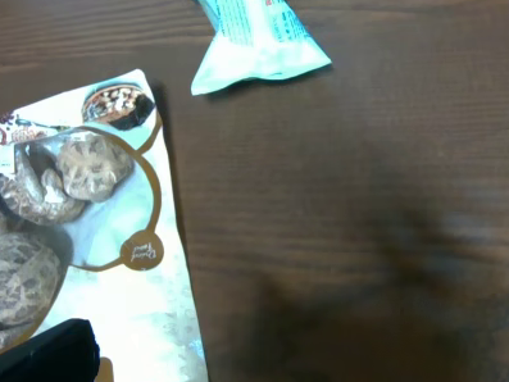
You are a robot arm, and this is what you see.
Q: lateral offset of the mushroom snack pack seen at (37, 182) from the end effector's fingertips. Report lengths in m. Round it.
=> It comes to 0.14 metres to the left.
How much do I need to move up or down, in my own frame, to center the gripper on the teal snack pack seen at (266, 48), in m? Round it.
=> Estimate: 0.04 metres up.
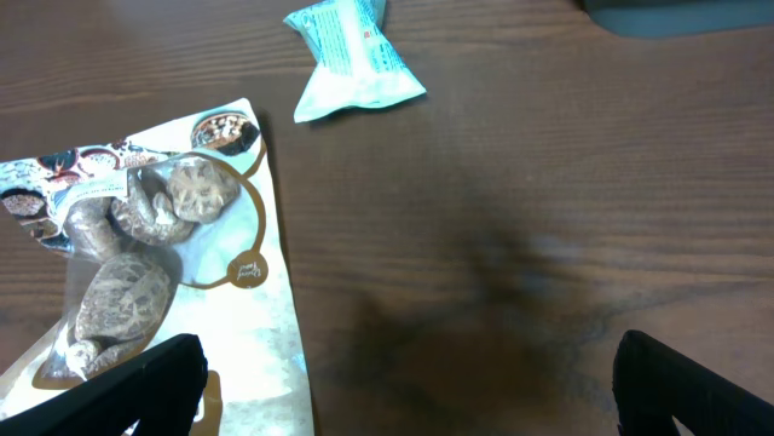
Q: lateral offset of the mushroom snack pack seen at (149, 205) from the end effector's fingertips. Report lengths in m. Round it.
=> It comes to 0.14 metres to the left.
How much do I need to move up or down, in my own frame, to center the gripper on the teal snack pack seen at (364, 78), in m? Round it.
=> Estimate: 0.04 metres up.
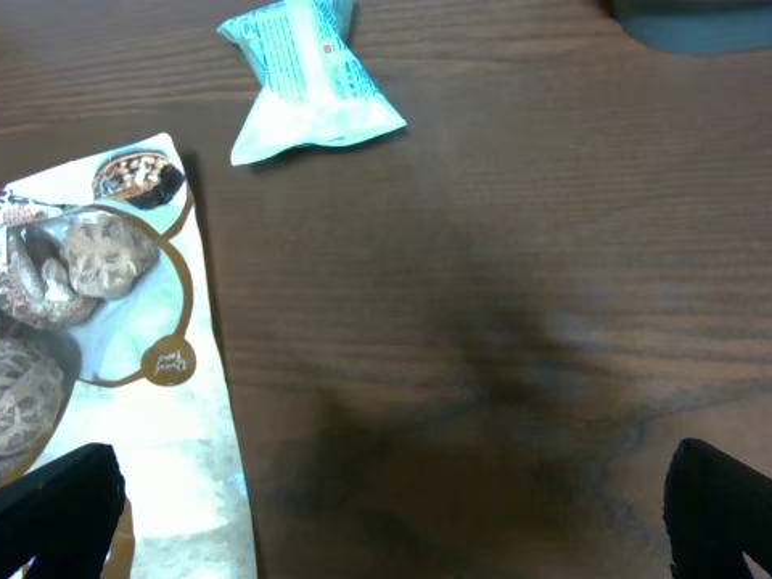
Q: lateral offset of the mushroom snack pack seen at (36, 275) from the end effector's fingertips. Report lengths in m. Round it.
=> It comes to 0.14 metres to the left.
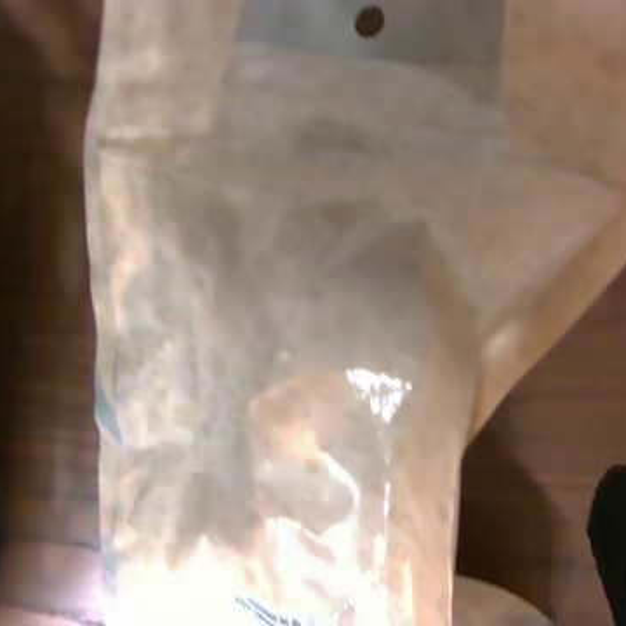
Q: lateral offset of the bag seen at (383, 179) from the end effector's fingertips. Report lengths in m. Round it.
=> It comes to 0.02 metres to the right.
